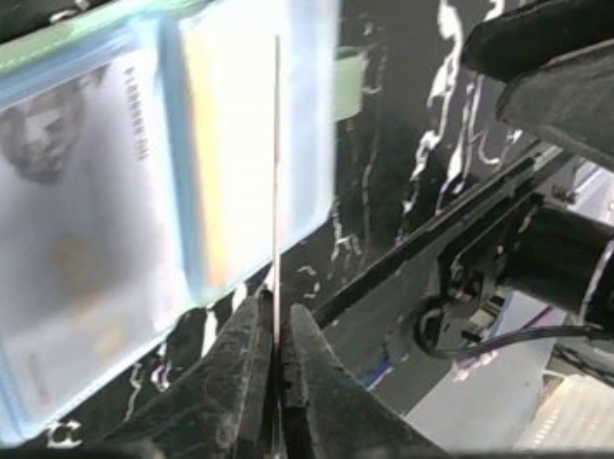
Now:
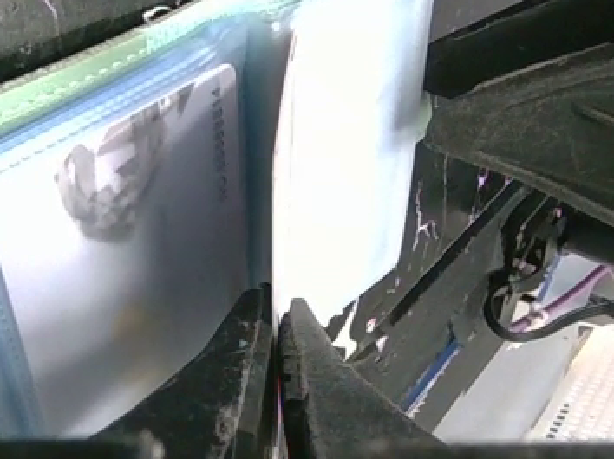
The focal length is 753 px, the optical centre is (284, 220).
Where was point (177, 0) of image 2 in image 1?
[84, 6]
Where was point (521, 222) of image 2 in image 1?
[455, 253]
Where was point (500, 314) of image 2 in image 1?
[435, 338]
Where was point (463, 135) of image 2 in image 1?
moved
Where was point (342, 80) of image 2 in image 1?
[234, 87]
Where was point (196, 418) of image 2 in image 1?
on the gripper
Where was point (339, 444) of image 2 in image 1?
on the gripper
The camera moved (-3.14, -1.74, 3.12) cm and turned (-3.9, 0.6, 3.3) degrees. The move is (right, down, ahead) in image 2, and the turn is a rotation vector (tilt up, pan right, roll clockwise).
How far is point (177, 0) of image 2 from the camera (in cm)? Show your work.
Match in image 1: (84, 6)
Lens distortion: small
Without the rotation = (84, 6) rotated by (3.9, -0.6, -3.3) degrees = (57, -39)
Parallax in x = 57 − 177 = -120 px
Pixels from centre = 57 − 284 = -227 px
Depth = (focal length × move right − pixels from centre × move ahead) / parallax = (753 × (-3.14) − (-227) × 3.12) / (-120) = (-2364.42 − (-708.24)) / (-120) = -1656.18 / (-120) = 13.8 cm
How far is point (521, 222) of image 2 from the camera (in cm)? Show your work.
Match in image 1: (455, 253)
Lens distortion: small
Without the rotation = (455, 253) rotated by (3.9, -0.6, -3.3) degrees = (447, 192)
Parallax in x = 447 − 521 = -74 px
Pixels from centre = 447 − 284 = 163 px
Depth = (focal length × move right − pixels from centre × move ahead) / parallax = (753 × (-3.14) − 163 × 3.12) / (-74) = (-2364.42 − 508.56) / (-74) = -2872.98 / (-74) = 38.8 cm
